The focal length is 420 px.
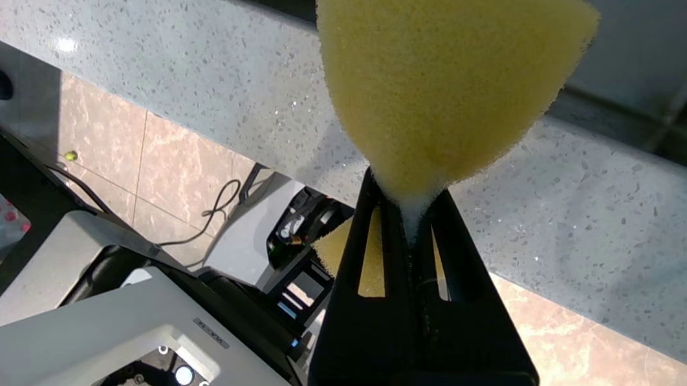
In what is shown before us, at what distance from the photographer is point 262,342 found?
0.413 meters

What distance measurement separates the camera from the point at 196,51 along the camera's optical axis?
28.8cm

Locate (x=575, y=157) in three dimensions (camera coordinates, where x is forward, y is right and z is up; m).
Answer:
(0.223, 0.127, 0.020)

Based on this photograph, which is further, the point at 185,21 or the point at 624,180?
the point at 185,21

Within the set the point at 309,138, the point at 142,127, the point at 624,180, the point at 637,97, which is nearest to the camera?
the point at 624,180

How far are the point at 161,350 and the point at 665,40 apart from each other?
542 mm

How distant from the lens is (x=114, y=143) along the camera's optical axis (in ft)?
4.956

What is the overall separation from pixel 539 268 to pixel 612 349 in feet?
3.458

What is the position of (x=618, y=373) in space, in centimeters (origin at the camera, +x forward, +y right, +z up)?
(105.4, 71.8, -47.1)

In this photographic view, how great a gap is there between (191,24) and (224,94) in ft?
0.165

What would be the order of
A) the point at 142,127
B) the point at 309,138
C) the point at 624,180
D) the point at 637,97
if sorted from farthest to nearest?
the point at 142,127, the point at 637,97, the point at 309,138, the point at 624,180

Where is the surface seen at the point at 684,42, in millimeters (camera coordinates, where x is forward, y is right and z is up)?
(352, 300, 132)

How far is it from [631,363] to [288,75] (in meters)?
1.210

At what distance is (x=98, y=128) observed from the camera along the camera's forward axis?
5.000 ft

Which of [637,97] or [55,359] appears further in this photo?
[637,97]

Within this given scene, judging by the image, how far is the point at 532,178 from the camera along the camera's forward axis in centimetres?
23.4

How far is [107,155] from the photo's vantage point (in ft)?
5.034

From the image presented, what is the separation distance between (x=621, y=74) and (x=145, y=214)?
4.985 ft

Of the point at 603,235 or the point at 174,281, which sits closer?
the point at 603,235

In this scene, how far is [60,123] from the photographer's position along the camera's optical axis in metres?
1.577

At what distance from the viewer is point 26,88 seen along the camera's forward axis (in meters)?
1.593

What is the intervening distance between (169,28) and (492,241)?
25.8 centimetres

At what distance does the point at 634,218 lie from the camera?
0.726 feet
